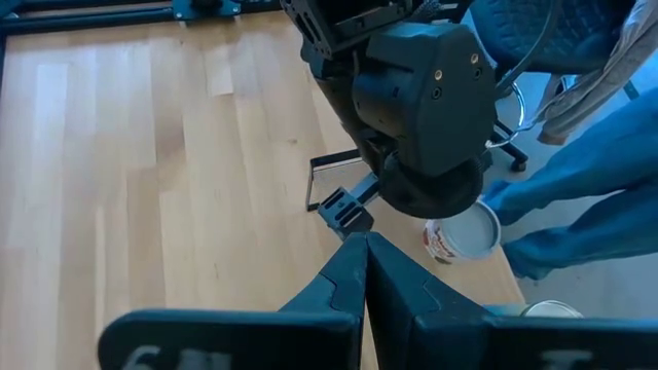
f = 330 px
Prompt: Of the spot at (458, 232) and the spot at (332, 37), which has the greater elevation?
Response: the spot at (332, 37)

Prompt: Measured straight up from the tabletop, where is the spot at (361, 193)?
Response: 242 mm

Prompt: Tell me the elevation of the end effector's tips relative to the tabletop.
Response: 416 mm

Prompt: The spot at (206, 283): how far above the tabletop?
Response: 0 mm

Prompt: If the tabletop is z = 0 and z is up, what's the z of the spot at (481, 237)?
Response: 200 mm

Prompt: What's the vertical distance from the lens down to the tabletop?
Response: 524 mm

